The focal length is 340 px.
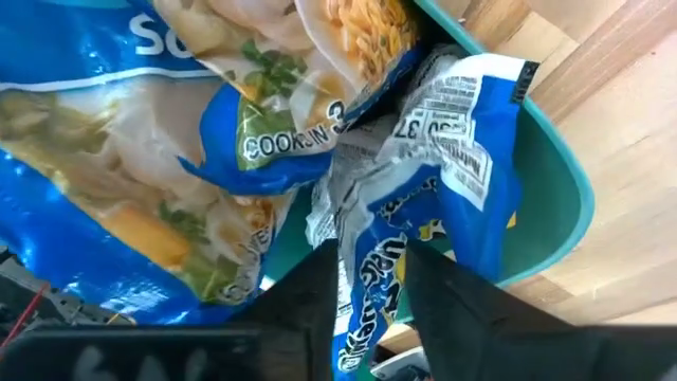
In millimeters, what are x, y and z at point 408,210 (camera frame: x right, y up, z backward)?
(22, -5, -112)

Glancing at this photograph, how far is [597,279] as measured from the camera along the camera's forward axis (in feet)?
0.730

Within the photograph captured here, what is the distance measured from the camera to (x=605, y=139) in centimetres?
16.5

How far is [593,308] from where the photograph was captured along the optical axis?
241mm

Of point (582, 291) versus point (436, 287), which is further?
point (582, 291)

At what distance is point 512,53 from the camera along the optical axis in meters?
0.154

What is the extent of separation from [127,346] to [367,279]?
8.8 cm

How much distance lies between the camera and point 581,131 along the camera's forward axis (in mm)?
166

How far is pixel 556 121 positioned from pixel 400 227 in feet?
0.368

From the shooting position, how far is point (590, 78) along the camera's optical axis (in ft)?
0.494

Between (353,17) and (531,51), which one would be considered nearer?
(353,17)

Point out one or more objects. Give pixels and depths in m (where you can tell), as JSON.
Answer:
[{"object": "blue-and-yellow glossy packet", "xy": [159, 159]}, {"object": "blue-and-silver crinkled plastic noodle packet", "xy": [424, 201], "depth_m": 0.111}, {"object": "teal plastic bin", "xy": [550, 201], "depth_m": 0.113}, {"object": "pale striped wooden worktop", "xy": [635, 116], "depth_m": 0.155}]

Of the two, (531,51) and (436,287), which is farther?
(531,51)

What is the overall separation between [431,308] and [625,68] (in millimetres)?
143

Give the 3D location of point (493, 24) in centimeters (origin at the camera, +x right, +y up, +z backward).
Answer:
(6.7, 7.4, -15.0)

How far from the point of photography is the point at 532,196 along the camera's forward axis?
121mm

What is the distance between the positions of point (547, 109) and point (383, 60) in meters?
0.113

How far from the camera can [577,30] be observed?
0.463 feet
